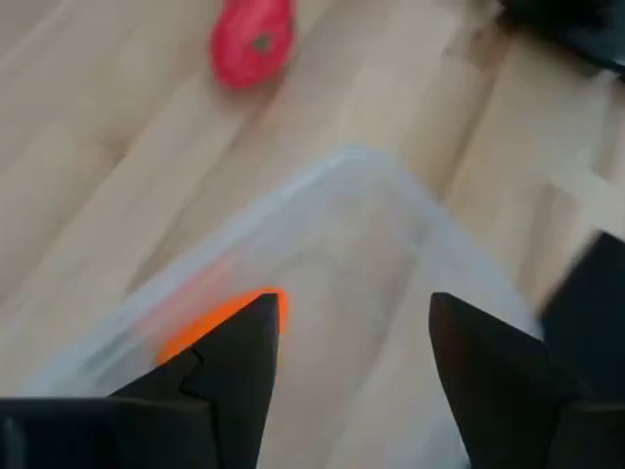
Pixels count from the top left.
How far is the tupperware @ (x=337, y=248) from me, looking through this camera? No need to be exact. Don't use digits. twenty-six centimetres
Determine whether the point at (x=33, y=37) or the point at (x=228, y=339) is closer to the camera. the point at (x=228, y=339)
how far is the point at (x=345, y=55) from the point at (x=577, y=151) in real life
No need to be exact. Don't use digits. nineteen centimetres
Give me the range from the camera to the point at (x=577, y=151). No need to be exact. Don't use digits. thirty-one centimetres
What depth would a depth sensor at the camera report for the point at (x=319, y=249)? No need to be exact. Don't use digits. twenty-five centimetres
